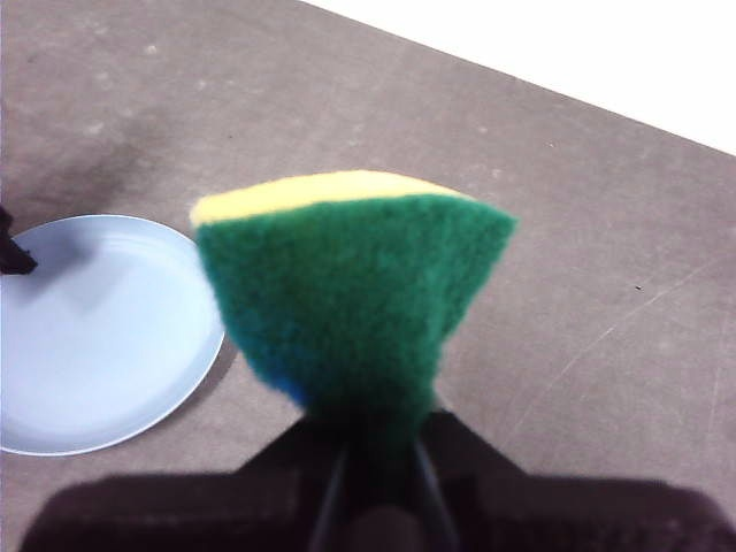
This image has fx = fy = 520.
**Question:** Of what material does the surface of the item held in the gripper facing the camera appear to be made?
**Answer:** Coarse, fibrous scouring material

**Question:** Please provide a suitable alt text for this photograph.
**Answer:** A gripper holds a green and yellow sponge above a brownish-grey surface, with a pale plate to the left.

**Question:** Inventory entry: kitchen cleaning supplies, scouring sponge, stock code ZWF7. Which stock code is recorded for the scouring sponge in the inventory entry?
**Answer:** The stock code recorded for the scouring sponge is ZWF7.

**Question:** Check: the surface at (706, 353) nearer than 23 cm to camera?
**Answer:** no

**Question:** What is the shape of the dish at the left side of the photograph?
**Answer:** Round

